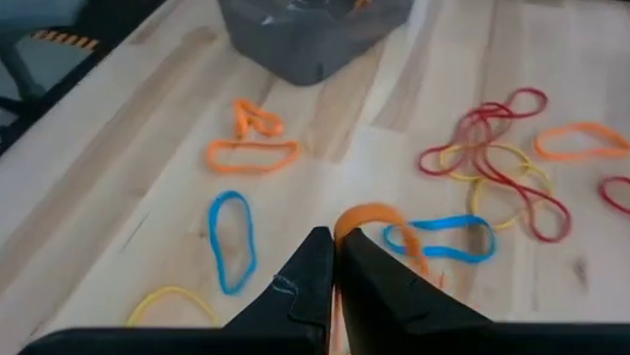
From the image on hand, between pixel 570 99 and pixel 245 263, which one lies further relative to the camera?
pixel 570 99

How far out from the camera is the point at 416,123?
0.335 metres

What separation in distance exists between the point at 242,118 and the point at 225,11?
11.7 cm

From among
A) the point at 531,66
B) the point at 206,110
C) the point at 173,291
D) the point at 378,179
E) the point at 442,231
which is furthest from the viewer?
the point at 531,66

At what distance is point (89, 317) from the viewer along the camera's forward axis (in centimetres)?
23.5

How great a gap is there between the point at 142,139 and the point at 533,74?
36.3 cm

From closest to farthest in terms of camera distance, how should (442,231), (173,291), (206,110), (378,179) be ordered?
(173,291) < (442,231) < (378,179) < (206,110)

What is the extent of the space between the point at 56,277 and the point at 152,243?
64 millimetres

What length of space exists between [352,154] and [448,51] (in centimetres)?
17.2

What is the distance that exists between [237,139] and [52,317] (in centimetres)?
18.0

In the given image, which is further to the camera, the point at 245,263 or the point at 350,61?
the point at 350,61

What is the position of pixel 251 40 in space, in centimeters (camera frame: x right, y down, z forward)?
(-6.0, -13.0, 36.5)

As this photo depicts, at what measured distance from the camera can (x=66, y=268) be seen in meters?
0.255

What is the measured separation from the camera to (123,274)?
0.253 m

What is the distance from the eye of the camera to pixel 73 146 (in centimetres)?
32.4

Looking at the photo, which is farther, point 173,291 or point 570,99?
point 570,99

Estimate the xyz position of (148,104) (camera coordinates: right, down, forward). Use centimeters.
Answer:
(-15.4, -6.7, 35.4)

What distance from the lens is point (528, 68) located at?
380 millimetres

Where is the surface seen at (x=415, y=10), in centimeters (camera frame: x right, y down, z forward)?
(11.4, -19.1, 44.7)

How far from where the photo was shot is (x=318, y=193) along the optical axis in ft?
0.957

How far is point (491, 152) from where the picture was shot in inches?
12.34

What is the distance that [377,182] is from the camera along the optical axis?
29.7cm

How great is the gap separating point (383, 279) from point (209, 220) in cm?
21.9
